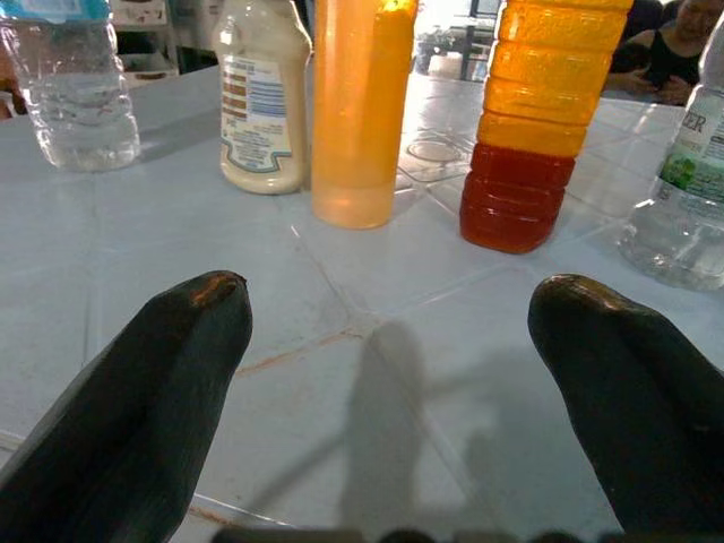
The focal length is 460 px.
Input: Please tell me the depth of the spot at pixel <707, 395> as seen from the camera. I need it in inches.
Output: approximately 2.4 in
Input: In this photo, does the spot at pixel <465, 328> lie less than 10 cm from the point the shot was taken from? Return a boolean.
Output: false
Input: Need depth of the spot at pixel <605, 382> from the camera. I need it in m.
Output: approximately 0.078 m
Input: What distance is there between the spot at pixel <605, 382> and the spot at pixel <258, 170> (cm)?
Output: approximately 25.1 cm
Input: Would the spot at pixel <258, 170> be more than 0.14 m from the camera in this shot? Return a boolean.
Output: true
